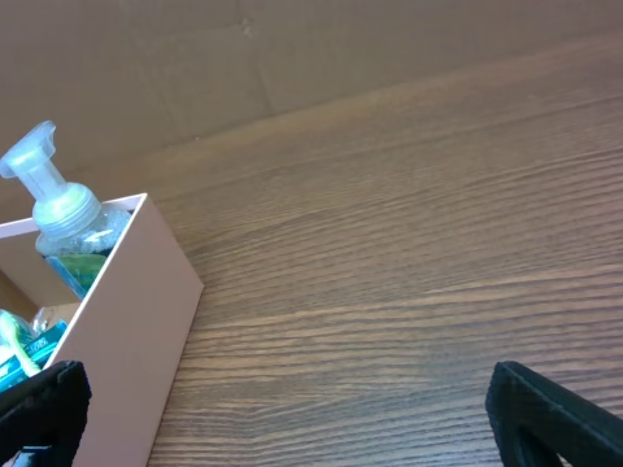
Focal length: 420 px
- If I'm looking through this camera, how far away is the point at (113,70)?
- about 56.3 cm
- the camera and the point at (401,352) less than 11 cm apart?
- no
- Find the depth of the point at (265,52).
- about 55.2 cm
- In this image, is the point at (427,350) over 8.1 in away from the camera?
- yes
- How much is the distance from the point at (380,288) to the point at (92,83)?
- about 51.1 cm
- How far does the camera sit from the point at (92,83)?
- about 57.4 cm
